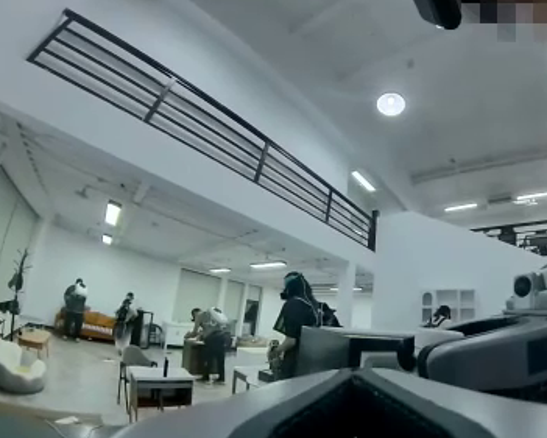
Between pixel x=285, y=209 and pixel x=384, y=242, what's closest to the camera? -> pixel x=285, y=209
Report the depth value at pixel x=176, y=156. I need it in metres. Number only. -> 2.58
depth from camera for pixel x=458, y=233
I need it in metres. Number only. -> 3.42
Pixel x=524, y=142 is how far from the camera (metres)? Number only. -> 3.52
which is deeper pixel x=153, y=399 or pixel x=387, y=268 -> pixel x=387, y=268
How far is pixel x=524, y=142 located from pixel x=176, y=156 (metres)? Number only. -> 7.04
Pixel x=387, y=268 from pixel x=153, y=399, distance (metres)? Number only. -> 4.41
